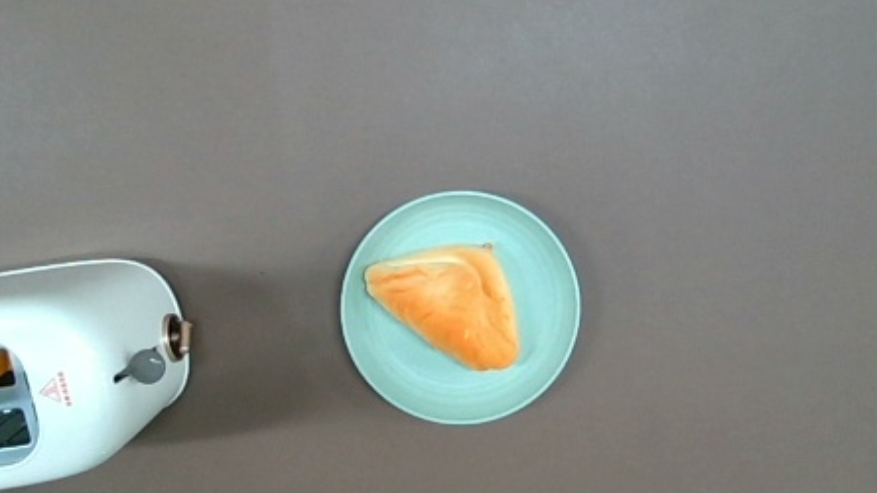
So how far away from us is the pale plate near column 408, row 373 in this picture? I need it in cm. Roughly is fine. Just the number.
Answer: 66
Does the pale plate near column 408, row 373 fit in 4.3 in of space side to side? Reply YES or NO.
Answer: NO
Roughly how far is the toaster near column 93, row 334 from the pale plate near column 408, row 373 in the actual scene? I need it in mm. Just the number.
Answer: 258
